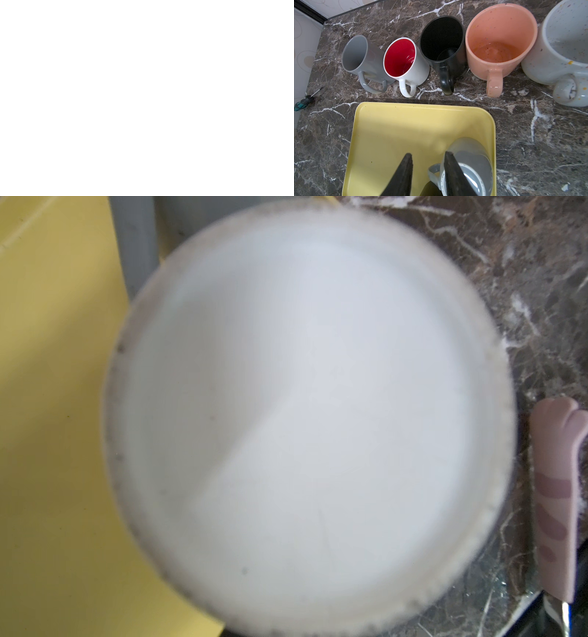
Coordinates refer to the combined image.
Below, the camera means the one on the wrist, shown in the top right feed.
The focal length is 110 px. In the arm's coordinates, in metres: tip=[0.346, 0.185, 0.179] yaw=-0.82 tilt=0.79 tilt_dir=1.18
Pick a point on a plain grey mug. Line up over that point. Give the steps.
Plain grey mug: at (468, 147)
Spot straight below the gripper: (456, 136)
Gap right in the image ≈ 0.025 m
Gap up in the image ≈ -0.010 m
Image right, in the arm's axes = (cos(yaw), sin(yaw)) = (cos(-0.82), sin(-0.82)) = (0.682, -0.731)
Image up, in the arm's axes = (-sin(yaw), cos(yaw)) = (0.731, 0.682)
Move = gap right × image right + gap up × image up = 0.025 × (0.682, -0.731) + (-0.010) × (0.731, 0.682) = (0.010, -0.025) m
Target = tip + move = (0.346, 0.185) + (0.010, -0.025) = (0.356, 0.160) m
Distance to move = √(0.010² + (-0.025)²) = 0.027 m
Lined up already (within 0.02 m)? 0.027 ≥ 0.02, so no
